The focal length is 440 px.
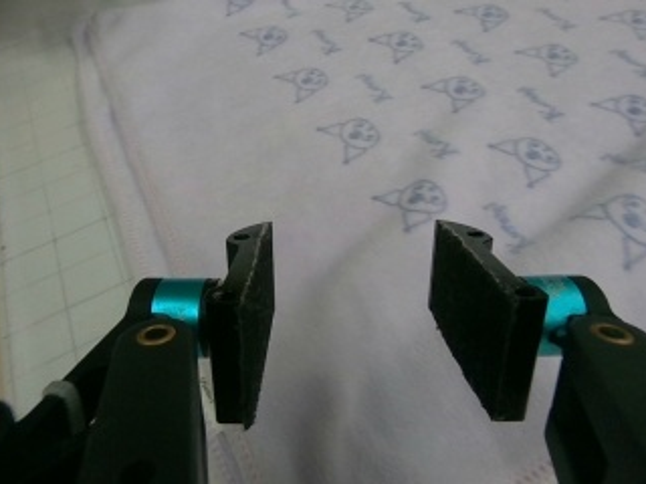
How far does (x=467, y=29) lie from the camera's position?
0.257m

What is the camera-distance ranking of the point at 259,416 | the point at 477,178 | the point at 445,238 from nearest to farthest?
the point at 445,238, the point at 259,416, the point at 477,178

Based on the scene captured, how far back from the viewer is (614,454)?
5.5 cm

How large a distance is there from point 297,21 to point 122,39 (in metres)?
0.119

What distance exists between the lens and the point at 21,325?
0.549 feet

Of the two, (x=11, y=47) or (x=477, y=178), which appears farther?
(x=11, y=47)

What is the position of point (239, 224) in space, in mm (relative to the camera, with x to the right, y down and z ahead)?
(-36, -7, 187)

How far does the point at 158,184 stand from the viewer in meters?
0.206

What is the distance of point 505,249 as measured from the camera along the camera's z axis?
0.172 m

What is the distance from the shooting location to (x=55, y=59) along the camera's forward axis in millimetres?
281

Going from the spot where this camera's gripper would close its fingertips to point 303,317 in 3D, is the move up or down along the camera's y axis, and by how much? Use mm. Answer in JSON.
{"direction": "down", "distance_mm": 21}

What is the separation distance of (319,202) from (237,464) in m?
0.106

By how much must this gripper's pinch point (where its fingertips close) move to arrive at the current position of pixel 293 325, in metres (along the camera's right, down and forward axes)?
(-0.016, 0.024, 0.047)

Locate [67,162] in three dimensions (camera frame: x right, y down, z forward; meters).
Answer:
(-0.132, -0.041, 0.221)

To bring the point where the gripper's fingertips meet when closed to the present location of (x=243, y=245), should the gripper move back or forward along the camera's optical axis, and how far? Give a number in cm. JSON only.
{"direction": "back", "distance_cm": 1.9}

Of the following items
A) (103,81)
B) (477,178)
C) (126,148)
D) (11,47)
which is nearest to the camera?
(477,178)

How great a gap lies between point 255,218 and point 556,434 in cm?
14.0

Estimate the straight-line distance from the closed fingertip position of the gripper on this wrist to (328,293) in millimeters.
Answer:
55

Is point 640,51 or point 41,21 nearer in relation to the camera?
point 640,51

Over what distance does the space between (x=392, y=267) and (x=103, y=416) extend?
13.1 cm

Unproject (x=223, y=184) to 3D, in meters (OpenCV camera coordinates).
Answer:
(-0.046, -0.027, 0.202)

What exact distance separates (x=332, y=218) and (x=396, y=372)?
0.069 metres

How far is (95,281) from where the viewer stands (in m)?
0.177

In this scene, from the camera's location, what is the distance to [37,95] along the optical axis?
258 mm

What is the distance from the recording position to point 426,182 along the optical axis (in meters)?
0.194

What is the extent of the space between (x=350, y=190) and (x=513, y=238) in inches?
2.73
